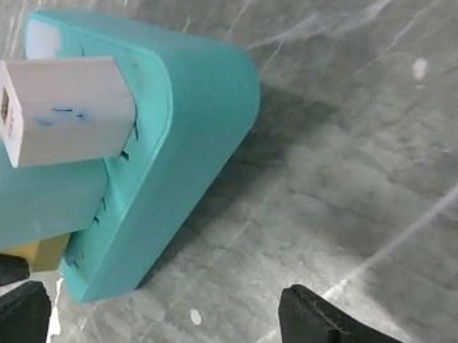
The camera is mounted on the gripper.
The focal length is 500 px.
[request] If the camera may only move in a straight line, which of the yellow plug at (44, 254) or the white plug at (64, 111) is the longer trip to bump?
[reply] The yellow plug.
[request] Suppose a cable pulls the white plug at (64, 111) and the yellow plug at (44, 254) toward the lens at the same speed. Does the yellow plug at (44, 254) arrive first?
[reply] No.
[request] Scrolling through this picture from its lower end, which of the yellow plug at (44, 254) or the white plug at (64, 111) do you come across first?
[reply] The yellow plug.
